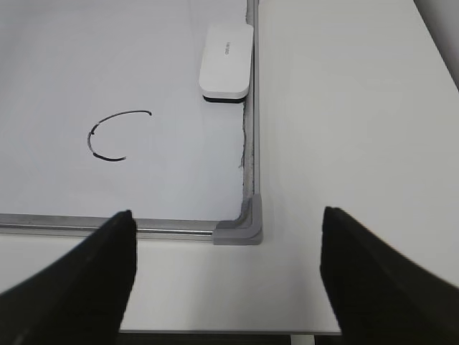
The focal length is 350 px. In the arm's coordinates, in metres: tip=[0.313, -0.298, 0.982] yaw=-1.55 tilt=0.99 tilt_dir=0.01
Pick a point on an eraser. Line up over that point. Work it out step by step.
Eraser: at (227, 62)
Going straight down, the gripper lands at: (221, 323)
Gap right in the image ≈ 0.009 m
Gap up in the image ≈ 0.301 m
Image right, in the arm's axes = (cos(yaw), sin(yaw)) = (cos(-1.55), sin(-1.55)) = (0.021, -1.000)
Image up, in the arm's axes = (-sin(yaw), cos(yaw)) = (1.000, 0.021)
Move = gap right * image right + gap up * image up = 0.009 * (0.021, -1.000) + 0.301 * (1.000, 0.021) = (0.301, -0.003) m
New position = tip + move = (0.313, -0.298) + (0.301, -0.003) = (0.614, -0.301) m
Length of the move = sqrt(0.301^2 + (-0.003)^2) = 0.301 m
Already lined up (within 0.02 m)? 0.301 >= 0.02, so no
